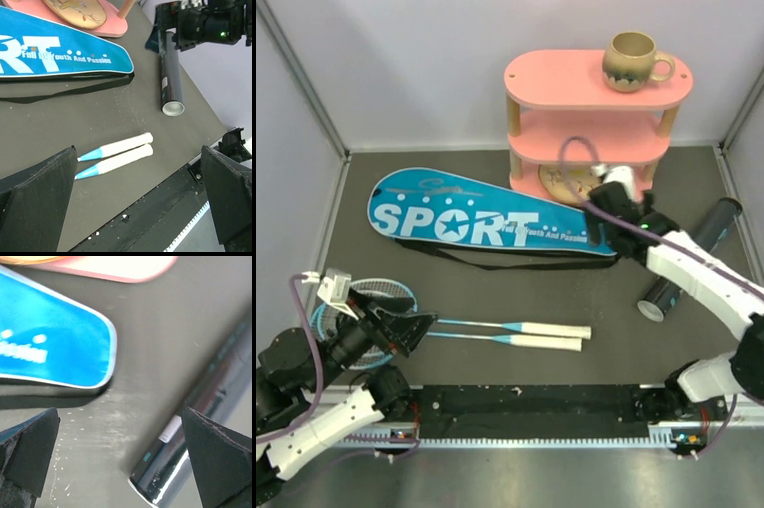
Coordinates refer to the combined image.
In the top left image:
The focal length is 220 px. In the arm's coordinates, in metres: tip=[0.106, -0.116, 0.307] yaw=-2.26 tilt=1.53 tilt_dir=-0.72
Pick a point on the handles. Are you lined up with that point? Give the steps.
Handles: pixel (125, 143)
Going straight down, the gripper lands at: (41, 227)
Gap right in the image ~ 0.135 m
Gap up in the image ~ 0.194 m
Image right, in the arm's axes = (cos(yaw), sin(yaw)) = (cos(-2.26), sin(-2.26)) = (-0.636, -0.772)
Image up, in the arm's axes = (-sin(yaw), cos(yaw)) = (0.772, -0.636)
Move = gap right * image right + gap up * image up = 0.135 * (-0.636, -0.772) + 0.194 * (0.772, -0.636) = (0.064, -0.228) m
Target = tip + move = (0.106, -0.116) + (0.064, -0.228) = (0.170, -0.344) m
Length of the move = sqrt(0.064**2 + (-0.228)**2) = 0.237 m
Lined up (within 0.02 m)? 0.237 >= 0.02, so no
